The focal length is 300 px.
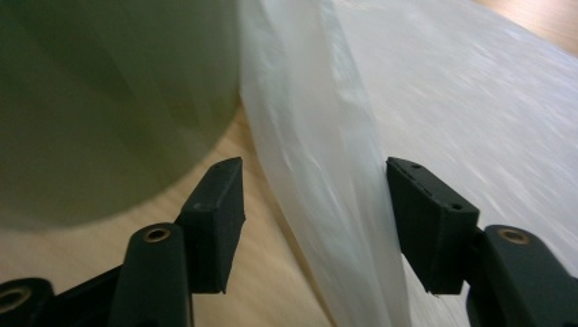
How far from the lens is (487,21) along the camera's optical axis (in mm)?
199

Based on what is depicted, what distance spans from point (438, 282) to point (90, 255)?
0.408 ft

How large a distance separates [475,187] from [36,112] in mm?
161

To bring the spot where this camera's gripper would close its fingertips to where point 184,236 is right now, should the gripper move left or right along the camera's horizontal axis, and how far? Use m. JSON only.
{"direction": "left", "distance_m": 0.033}

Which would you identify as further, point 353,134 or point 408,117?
point 408,117

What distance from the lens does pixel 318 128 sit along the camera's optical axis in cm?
13.7

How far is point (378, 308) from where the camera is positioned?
8.8 centimetres

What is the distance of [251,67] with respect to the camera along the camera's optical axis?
16.2cm

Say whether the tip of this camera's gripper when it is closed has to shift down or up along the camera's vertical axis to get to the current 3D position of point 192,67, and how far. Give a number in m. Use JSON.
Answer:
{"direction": "up", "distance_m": 0.039}

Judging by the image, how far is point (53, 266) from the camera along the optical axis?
0.377ft

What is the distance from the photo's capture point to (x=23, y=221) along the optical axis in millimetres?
114

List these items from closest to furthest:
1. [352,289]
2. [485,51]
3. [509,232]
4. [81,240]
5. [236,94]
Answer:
1. [509,232]
2. [352,289]
3. [81,240]
4. [236,94]
5. [485,51]

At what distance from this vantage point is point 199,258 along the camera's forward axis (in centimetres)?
7.1

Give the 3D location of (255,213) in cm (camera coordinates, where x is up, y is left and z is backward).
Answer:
(-2.1, 1.4, -12.6)

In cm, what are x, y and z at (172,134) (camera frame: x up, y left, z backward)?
(1.1, 4.4, -11.2)

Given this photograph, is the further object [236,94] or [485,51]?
[485,51]

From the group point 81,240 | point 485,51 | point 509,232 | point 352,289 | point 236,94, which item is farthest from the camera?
point 485,51

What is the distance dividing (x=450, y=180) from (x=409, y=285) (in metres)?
0.064

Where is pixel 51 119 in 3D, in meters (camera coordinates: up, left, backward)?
(0.012, 0.063, -0.078)

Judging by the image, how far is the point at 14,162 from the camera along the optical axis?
0.083 metres

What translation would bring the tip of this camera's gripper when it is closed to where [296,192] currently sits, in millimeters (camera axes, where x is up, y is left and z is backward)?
(-5, 6, 0)

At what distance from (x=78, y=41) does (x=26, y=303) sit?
2.17 inches

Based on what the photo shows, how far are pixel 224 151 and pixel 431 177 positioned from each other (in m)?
0.093

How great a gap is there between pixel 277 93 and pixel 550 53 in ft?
0.565

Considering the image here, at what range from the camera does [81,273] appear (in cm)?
11.4

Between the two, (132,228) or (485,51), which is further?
(485,51)

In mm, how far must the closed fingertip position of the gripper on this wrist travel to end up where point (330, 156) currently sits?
17
